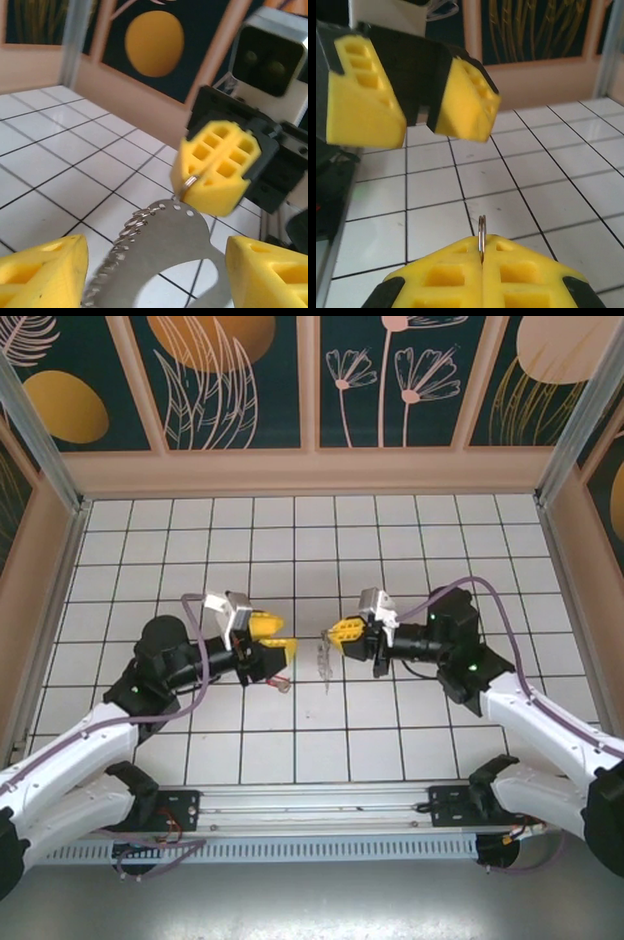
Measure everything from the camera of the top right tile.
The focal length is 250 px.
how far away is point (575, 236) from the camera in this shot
0.367 meters
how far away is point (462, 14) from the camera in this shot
0.631 meters
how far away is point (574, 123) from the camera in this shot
0.638 meters
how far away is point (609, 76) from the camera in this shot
0.778 meters
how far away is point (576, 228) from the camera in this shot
0.378 meters
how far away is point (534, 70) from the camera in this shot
0.741 meters
